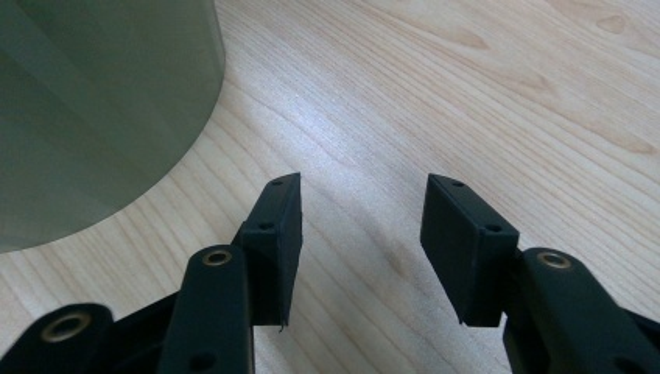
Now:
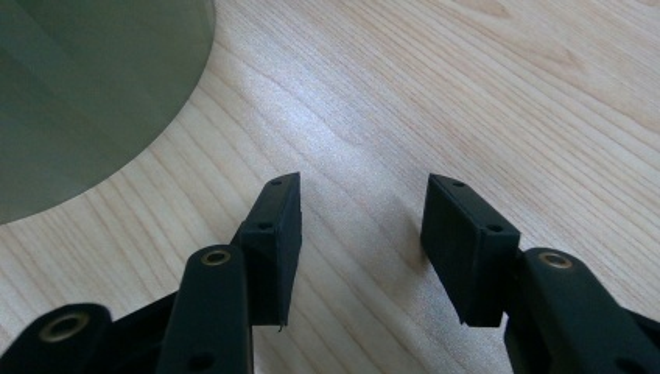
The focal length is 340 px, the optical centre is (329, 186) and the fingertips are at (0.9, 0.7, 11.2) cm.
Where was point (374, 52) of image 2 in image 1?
[365, 83]
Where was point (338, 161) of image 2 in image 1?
[334, 181]
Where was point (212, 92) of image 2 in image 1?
[223, 124]
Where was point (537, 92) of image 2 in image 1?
[514, 115]
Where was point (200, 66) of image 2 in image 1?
[212, 101]
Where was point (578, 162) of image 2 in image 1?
[552, 177]
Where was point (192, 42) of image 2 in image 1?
[205, 81]
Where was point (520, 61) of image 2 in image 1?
[498, 87]
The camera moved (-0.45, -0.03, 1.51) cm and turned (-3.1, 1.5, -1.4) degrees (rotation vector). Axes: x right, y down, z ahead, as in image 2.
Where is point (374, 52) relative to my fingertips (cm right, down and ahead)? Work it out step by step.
In image 1: (365, 83)
Lens distortion: small
Corrected for the turn = (365, 83) rotated by (3.1, -1.5, 1.4) degrees = (359, 64)
Parallax in x = 359 - 374 = -15 px
Pixels from centre = 359 - 329 = 30 px
Depth = (focal length * move right - pixels from centre * move ahead) / parallax = (340 * (-0.45) - 30 * 1.51) / (-15) = (-153 - 45.3) / (-15) = -198.3 / (-15) = 13.2 cm
Right of the camera = (x - centre x) * depth / focal length = (374 - 329) * 13.2 / 340 = 1.7 cm
Down from the camera = (y - centre y) * depth / focal length = (52 - 186) * 13.2 / 340 = -5.2 cm
From the fingertips = (right, down, depth) - fingertips = (1.7, -5.2, 13.2) - (0.9, 0.7, 11.2) = (0.8, -5.9, 2.0) cm
Between the fingers? no
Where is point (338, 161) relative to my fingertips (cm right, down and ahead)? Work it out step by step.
In image 1: (334, 181)
Lens distortion: small
Corrected for the turn = (334, 181) rotated by (3.1, -1.5, 1.4) degrees = (325, 163)
Parallax in x = 325 - 338 = -13 px
Pixels from centre = 325 - 329 = -4 px
Depth = (focal length * move right - pixels from centre * move ahead) / parallax = (340 * (-0.45) - (-4) * 1.51) / (-13) = (-153 - (-6.04)) / (-13) = -146.96 / (-13) = 11.3 cm
Right of the camera = (x - centre x) * depth / focal length = (338 - 329) * 11.3 / 340 = 0.3 cm
Down from the camera = (y - centre y) * depth / focal length = (161 - 186) * 11.3 / 340 = -0.8 cm
From the fingertips = (right, down, depth) - fingertips = (0.3, -0.8, 11.3) - (0.9, 0.7, 11.2) = (-0.6, -1.5, 0.1) cm
Between the fingers? maybe
